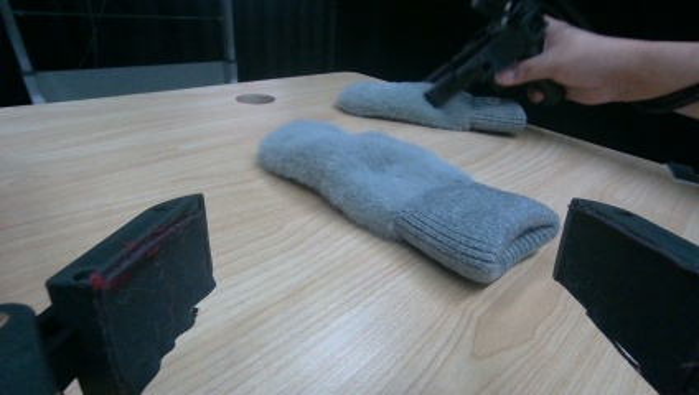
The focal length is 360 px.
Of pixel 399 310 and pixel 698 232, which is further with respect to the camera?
pixel 698 232

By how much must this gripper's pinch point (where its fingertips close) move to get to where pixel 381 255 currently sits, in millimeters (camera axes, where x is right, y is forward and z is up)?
(9, 96, -28)

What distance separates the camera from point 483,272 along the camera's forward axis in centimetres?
17.8

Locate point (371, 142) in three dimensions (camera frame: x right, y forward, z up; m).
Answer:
(0.018, 0.270, 0.041)

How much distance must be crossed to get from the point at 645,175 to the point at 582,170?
62 millimetres

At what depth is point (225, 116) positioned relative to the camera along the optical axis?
1.315 ft

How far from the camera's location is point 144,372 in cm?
6.6

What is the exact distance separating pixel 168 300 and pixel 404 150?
0.214m

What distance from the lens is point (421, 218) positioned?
0.663ft

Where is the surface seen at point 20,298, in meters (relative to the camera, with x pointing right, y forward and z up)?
(-0.148, 0.161, -0.046)

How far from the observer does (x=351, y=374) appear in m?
0.141

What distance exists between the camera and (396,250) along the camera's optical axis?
0.213 m

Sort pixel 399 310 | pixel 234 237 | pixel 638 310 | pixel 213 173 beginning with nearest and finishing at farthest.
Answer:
pixel 638 310
pixel 399 310
pixel 234 237
pixel 213 173

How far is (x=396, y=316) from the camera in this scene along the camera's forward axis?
168 millimetres

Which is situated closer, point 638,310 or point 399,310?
point 638,310

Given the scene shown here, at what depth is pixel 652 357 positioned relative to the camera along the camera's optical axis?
0.068 meters

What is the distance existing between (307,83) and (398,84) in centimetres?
18.5

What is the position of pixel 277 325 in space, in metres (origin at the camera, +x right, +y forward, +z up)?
(-0.031, 0.159, -0.057)

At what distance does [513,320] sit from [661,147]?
391mm

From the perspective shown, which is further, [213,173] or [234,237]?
[213,173]

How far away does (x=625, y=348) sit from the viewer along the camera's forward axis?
74 mm

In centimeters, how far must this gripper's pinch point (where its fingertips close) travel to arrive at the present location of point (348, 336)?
7.1

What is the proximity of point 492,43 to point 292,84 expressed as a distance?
0.988 feet

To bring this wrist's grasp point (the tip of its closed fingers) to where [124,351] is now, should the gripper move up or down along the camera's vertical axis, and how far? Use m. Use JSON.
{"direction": "down", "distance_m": 0.020}

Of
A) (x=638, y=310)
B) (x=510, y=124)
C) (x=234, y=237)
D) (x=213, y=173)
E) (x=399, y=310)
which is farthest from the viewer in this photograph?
(x=510, y=124)

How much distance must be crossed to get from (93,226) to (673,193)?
0.452 m

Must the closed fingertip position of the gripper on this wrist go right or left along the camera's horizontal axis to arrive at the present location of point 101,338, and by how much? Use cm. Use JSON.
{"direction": "left", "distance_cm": 5.0}
